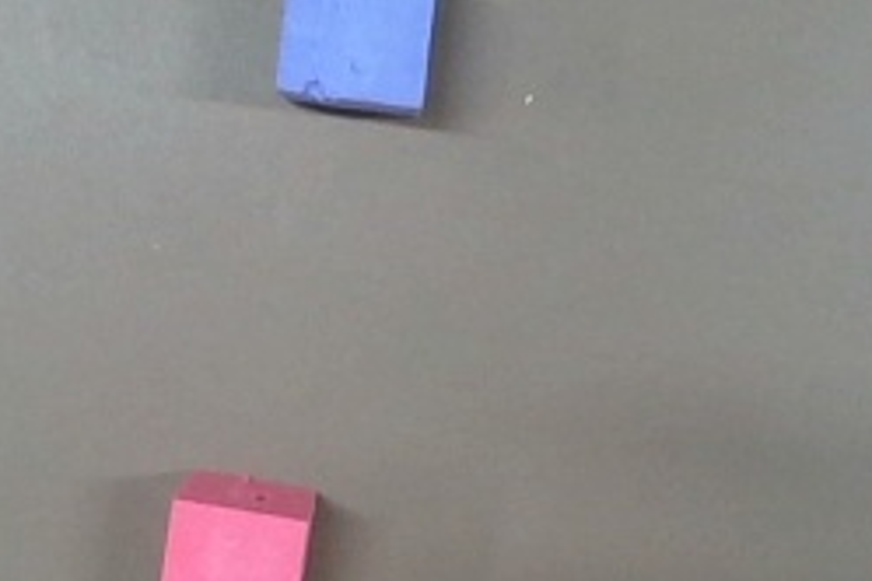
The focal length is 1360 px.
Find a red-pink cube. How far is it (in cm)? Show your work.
Pixel: (239, 530)
Endpoints: (165, 546), (303, 570)
Apparent size = sqrt((303 - 165)**2 + (570 - 546)**2) = 140 px
Real size ~ 6.1 cm
Distance = focal length * real size / apparent size = 1360 * 6.1 / 140 = 59.3 cm
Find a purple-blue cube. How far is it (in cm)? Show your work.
Pixel: (355, 12)
Endpoints: (285, 24), (428, 39)
Apparent size = sqrt((428 - 285)**2 + (39 - 24)**2) = 144 px
Real size ~ 5.9 cm
Distance = focal length * real size / apparent size = 1360 * 5.9 / 144 = 55.7 cm
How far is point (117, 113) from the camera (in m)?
0.620
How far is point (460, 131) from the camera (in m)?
0.620
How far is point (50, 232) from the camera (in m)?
0.628
